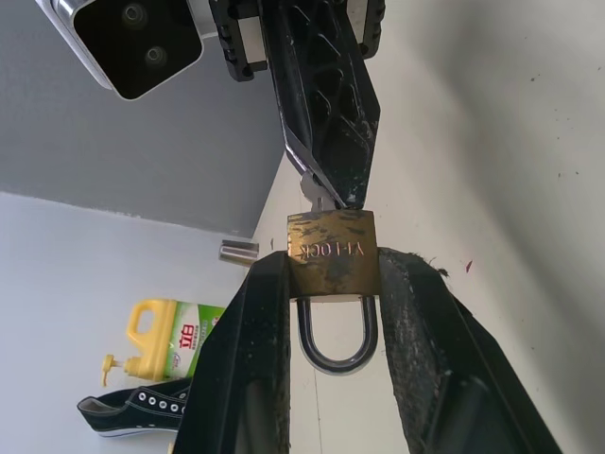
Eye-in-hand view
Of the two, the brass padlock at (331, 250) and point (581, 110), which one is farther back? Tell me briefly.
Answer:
Point (581, 110), I'd say.
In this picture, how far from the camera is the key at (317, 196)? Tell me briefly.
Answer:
I'd estimate 113 millimetres.
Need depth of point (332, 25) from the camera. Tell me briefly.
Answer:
Point (332, 25) sits about 111 millimetres away.
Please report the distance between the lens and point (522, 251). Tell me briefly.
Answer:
Maybe 154 millimetres.
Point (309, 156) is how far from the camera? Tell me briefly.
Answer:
It's roughly 105 millimetres from the lens.
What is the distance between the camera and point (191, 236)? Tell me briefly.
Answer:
Roughly 864 millimetres from the viewpoint.
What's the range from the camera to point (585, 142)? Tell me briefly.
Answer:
135 millimetres, roughly.
